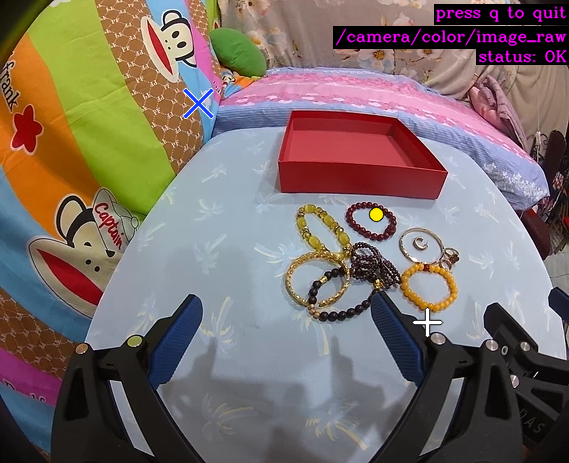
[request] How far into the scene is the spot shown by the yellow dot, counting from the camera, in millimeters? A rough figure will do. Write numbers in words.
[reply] two hundred sixty-four millimetres
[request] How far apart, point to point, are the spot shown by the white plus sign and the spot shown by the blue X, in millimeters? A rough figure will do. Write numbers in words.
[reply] five hundred fifty-nine millimetres
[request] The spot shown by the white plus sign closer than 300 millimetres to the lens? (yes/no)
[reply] yes
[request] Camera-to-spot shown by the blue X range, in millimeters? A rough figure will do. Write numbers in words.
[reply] four hundred nine millimetres
